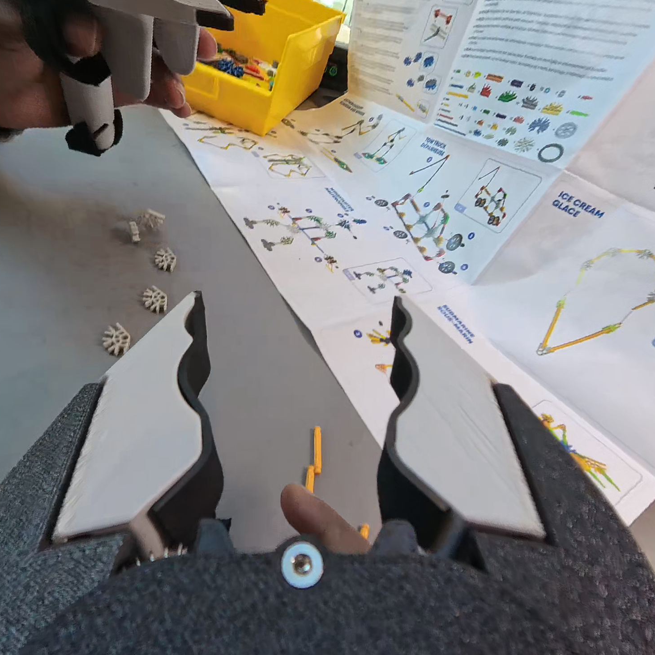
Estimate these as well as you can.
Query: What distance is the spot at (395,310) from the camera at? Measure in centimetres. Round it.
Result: approximately 14 cm
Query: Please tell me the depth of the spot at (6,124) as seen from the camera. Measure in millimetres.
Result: approximately 225 mm
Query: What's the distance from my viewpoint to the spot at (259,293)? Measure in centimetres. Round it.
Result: approximately 26 cm
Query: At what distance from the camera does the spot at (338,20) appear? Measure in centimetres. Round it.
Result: approximately 53 cm
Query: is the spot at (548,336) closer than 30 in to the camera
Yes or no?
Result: yes
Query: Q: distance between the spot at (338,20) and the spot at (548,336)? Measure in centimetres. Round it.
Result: approximately 53 cm
